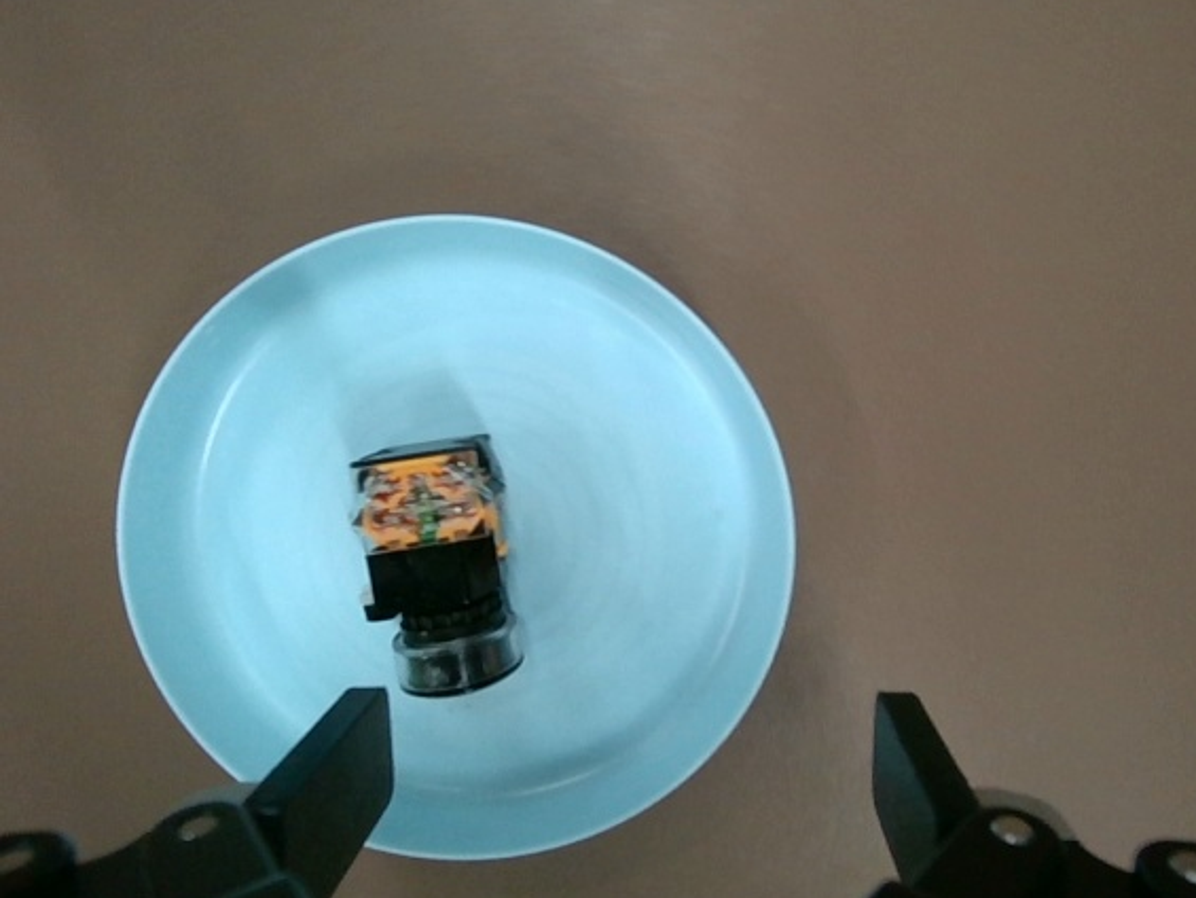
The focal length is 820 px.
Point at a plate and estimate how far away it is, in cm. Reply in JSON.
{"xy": [638, 397], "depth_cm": 24.1}
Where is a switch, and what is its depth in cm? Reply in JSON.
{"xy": [441, 568], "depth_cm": 21.8}
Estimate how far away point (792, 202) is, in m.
0.24
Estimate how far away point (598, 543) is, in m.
0.25
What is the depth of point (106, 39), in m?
0.22
